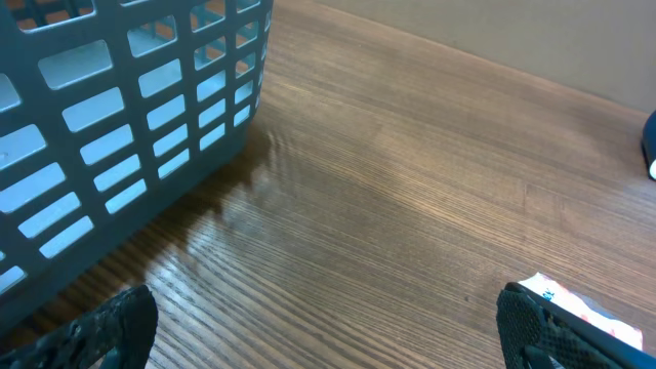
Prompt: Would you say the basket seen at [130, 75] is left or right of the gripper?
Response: left

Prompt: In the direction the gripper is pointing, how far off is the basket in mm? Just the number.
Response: 88

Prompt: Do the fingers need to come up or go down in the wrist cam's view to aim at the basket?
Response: up

